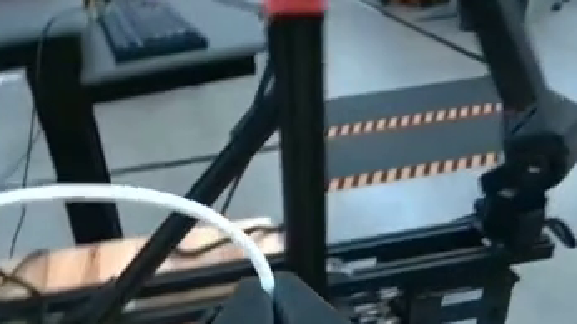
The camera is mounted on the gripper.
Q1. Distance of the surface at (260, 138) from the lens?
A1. 0.490 metres.

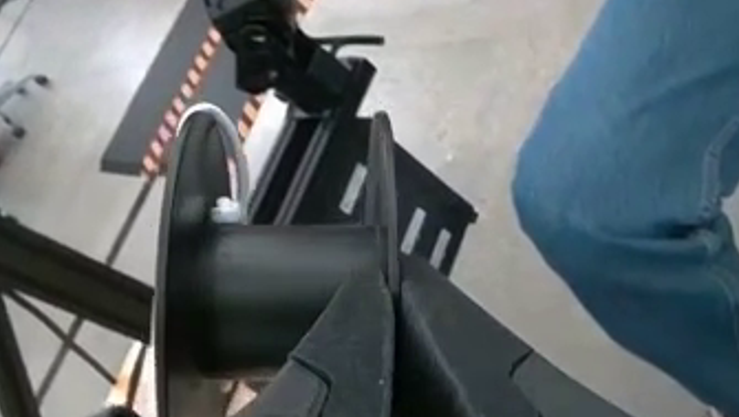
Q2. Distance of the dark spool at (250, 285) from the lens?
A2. 0.121 metres.

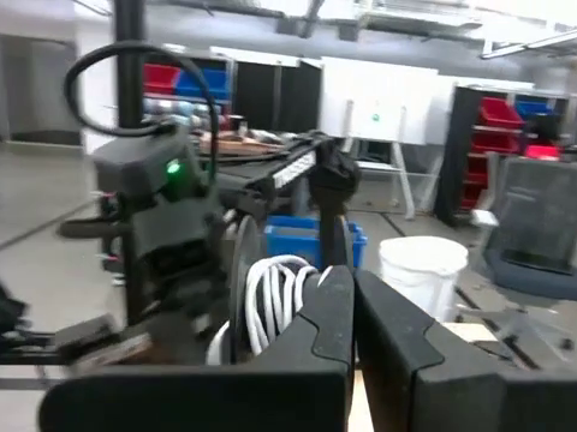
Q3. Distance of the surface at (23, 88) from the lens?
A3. 5.304 metres.

